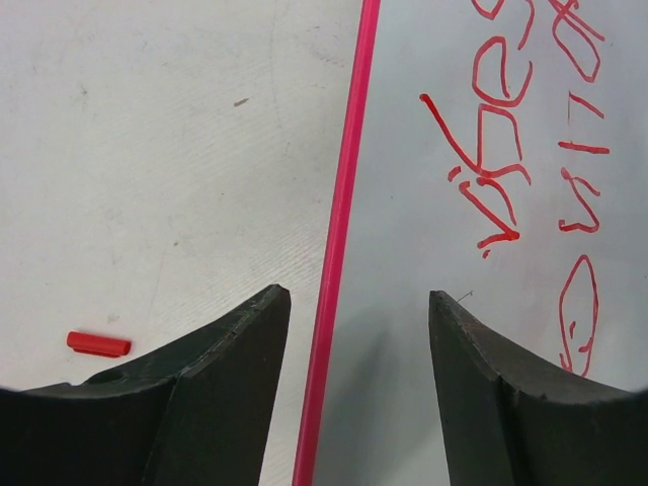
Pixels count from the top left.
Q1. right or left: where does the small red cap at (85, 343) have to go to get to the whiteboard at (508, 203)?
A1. Right.

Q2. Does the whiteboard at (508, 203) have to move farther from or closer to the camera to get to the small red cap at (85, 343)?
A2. Farther.

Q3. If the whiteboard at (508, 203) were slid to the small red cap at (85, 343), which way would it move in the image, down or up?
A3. Down.

